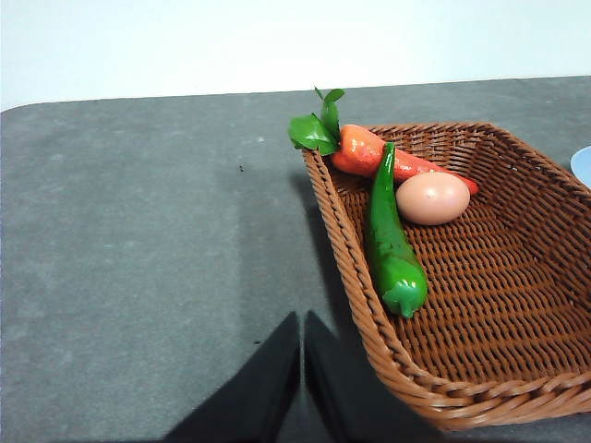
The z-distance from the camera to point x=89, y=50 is 65.5 centimetres.
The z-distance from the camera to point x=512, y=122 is 60.7 centimetres.
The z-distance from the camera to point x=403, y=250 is 27.8 centimetres.
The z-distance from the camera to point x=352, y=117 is 62.8 centimetres.
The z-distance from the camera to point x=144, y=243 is 36.2 centimetres.
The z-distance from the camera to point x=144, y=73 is 69.0 centimetres.
